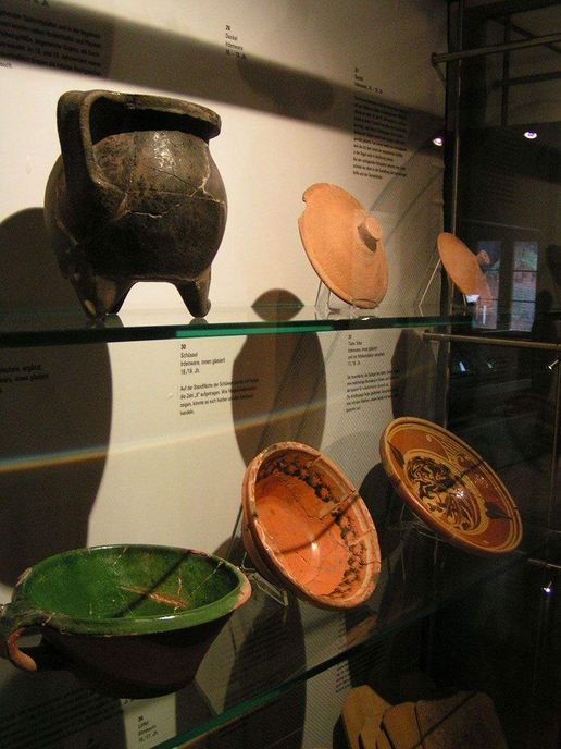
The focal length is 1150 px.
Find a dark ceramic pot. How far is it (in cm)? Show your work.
Pixel: (134, 197)
Opposite edges: (119, 308), (125, 95)
Size in pixels = √((125 − 119)² + (308 − 95)²) = 213 px
Real size ≈ 18.0 cm
Distance from the camera = focal length × real size / size in pixels = 1150 × 18.0 / 213 = 97.2 cm
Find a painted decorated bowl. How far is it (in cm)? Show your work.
Pixel: (308, 527)
Opposite edges: (262, 451), (356, 605)
Size in pixels = √((356 − 262)² + (605 − 451)²) = 180 px
Real size ≈ 19.5 cm
Distance from the camera = focal length × real size / size in pixels = 1150 × 19.5 / 180 = 124.6 cm
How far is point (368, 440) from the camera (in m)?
1.415
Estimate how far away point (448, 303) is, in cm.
140.3
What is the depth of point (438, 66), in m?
1.491
